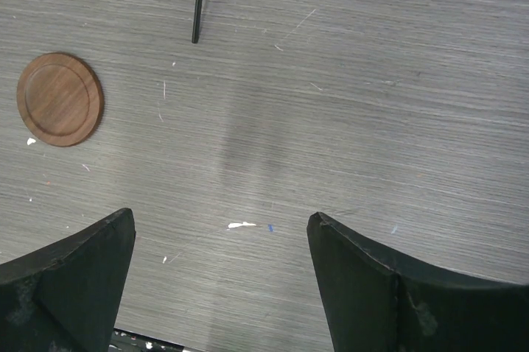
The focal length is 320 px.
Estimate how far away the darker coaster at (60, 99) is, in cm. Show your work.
Actual size ≈ 9.0 cm
Opposite edges: (27, 66), (93, 131)
Apparent size = √((93 − 27)² + (131 − 66)²) = 93 px
Distance from the camera = focal length × actual size ÷ apparent size = 320 × 9.0 ÷ 93 = 31.0 cm
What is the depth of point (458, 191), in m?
0.281
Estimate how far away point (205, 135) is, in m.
0.302
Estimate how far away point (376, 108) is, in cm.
27.8
